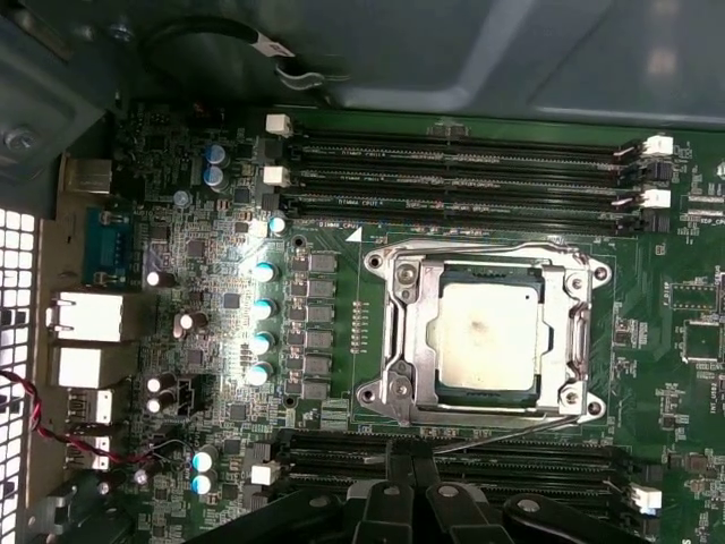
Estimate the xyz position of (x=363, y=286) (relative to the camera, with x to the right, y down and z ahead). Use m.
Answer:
(0.001, 0.002, 0.187)

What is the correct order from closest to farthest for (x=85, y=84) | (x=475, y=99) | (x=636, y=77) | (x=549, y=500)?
(x=549, y=500) < (x=85, y=84) < (x=636, y=77) < (x=475, y=99)

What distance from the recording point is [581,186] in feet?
0.606

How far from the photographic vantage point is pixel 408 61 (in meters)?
0.155

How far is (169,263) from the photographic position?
187mm

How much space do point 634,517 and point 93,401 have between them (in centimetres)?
21.3

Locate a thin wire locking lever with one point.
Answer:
[489,438]

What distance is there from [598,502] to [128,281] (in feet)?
0.701

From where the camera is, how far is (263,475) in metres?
0.167

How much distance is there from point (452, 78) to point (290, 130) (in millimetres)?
64

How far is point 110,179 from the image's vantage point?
163 mm

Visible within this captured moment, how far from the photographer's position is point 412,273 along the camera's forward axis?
0.181 meters

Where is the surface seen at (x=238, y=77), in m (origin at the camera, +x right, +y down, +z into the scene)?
(-0.045, -0.076, 0.166)

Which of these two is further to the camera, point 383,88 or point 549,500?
point 383,88

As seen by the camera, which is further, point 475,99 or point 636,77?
point 475,99

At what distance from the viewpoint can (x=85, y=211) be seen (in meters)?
0.173

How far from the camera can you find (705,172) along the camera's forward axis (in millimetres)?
187

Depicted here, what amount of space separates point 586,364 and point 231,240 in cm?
15.4

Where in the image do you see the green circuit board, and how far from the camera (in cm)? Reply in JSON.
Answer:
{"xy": [668, 329], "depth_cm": 18.6}
